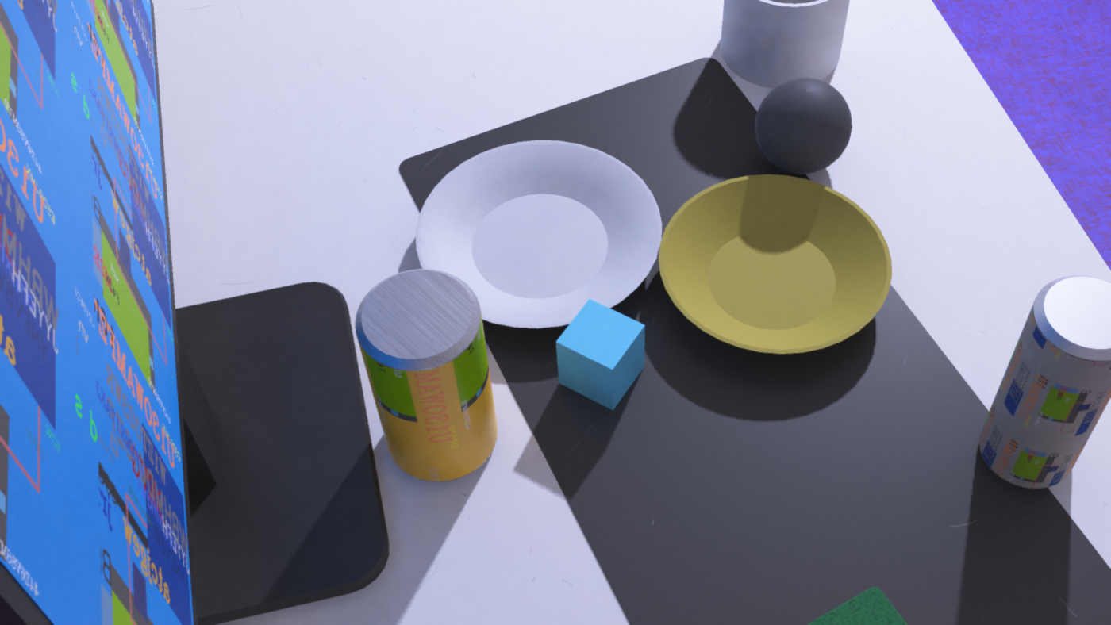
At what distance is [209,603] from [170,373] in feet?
0.490

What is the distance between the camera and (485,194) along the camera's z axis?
88.2 cm

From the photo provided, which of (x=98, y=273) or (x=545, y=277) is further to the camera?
(x=545, y=277)

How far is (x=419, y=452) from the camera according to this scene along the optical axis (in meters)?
0.732

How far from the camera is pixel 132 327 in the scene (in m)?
0.571

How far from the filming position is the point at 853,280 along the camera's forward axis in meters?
0.824

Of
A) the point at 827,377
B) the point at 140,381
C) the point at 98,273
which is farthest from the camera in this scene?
the point at 827,377

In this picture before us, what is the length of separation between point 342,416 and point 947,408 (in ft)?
1.175

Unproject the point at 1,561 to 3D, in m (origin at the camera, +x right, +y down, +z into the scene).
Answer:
(-0.148, 0.066, 0.350)

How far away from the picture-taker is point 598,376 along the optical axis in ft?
2.510

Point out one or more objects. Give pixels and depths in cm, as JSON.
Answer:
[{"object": "block", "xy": [601, 354], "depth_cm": 75.8}, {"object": "can", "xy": [428, 373], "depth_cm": 66.9}]

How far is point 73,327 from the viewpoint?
0.473 metres

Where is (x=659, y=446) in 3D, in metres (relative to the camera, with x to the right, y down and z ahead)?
(0.061, 0.079, 0.768)

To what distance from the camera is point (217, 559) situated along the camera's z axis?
2.381 ft

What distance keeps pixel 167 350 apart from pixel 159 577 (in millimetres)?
148

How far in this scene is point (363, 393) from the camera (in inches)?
31.53

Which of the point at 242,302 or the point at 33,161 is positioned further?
the point at 242,302

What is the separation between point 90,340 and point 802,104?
0.507 m
